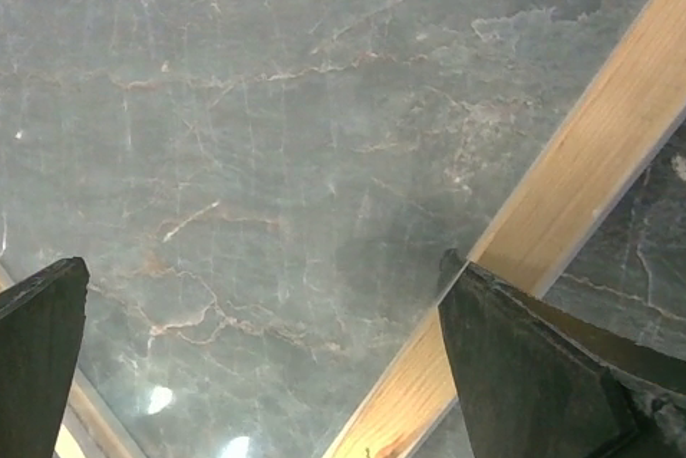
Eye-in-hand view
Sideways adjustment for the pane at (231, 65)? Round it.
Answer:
left by 1 centimeter
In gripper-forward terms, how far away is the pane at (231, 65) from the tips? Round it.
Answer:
around 9 centimeters
